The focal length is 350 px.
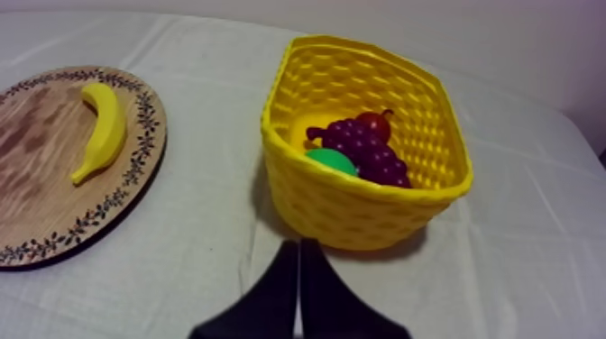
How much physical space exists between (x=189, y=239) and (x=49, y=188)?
0.16m

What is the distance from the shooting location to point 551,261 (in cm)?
35.3

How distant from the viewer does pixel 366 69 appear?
394 mm

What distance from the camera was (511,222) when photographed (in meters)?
0.39

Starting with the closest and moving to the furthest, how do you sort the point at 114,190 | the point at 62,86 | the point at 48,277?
the point at 48,277 < the point at 114,190 < the point at 62,86

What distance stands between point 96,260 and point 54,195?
0.284 feet

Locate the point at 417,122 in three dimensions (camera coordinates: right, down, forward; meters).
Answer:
(0.120, -0.057, 0.392)

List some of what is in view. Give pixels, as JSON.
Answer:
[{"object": "small red fruit", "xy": [373, 123]}, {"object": "green fruit", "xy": [329, 162]}]

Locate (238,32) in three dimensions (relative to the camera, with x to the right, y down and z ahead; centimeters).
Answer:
(-12.5, -23.3, 54.8)

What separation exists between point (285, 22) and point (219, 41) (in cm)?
13.7

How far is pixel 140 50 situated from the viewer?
1.516 ft

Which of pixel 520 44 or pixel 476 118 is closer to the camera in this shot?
pixel 476 118

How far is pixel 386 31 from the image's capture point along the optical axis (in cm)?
60.0

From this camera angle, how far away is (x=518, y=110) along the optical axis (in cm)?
60.9

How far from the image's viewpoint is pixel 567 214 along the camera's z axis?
42.6 cm

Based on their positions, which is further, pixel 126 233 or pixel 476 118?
pixel 476 118

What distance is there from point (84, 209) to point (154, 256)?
0.08 m

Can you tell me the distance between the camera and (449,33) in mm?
595
